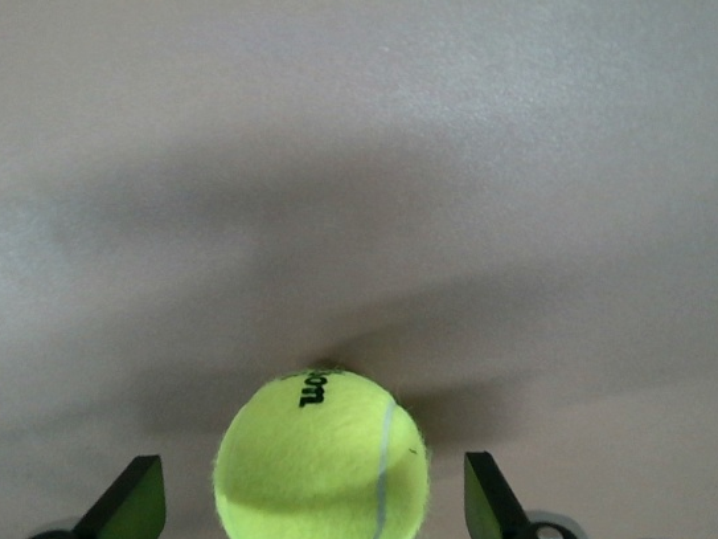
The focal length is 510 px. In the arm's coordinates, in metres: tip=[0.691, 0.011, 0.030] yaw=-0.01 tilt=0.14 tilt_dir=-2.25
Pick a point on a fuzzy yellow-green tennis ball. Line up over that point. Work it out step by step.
Fuzzy yellow-green tennis ball: pixel (321, 478)
Going straight down, the gripper lands at: (314, 464)
Error right in the picture ≈ 0.005 m
Error up in the picture ≈ 0.007 m, after correcting for the viewing angle (in raw pixels, the point is below the landing spot)
Picture right, in the arm's axes = (cos(yaw), sin(yaw)) = (cos(-0.01), sin(-0.01)) = (1.000, -0.010)
Picture up, in the arm's axes = (-sin(yaw), cos(yaw)) = (0.010, 1.000)
Move = error right × picture right + error up × picture up = 0.005 × (1.000, -0.010) + 0.007 × (0.010, 1.000) = (0.005, 0.007) m
Goal = tip + move = (0.691, 0.011) + (0.005, 0.007) = (0.696, 0.018) m
Length of the move = √(0.005² + 0.007²) = 0.009 m
Lined up to begin with (within 0.02 m)? 0.009 < 0.02, so yes
